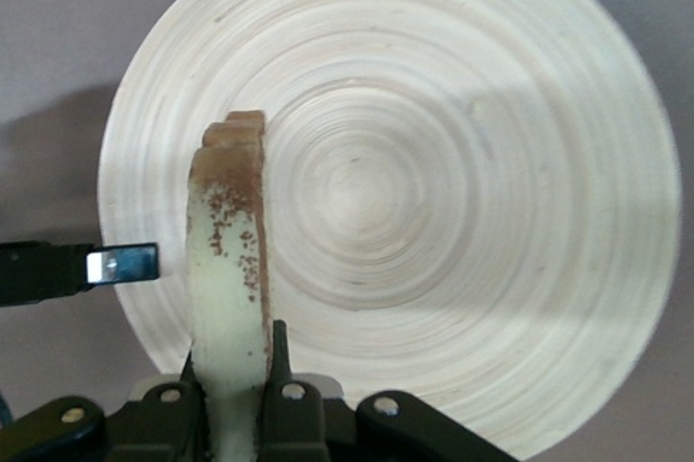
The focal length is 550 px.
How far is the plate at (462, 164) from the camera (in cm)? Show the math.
Physical size ≈ 29.7 cm
Edge pixels: (114, 98), (680, 237)
Size in pixels = √((680 − 114)² + (237 − 98)²) = 583 px
Distance = focal length × physical size / size in pixels = 550 × 29.7 / 583 = 28.0 cm
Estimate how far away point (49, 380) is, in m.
0.41
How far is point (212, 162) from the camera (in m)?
0.12
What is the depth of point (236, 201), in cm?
11.3
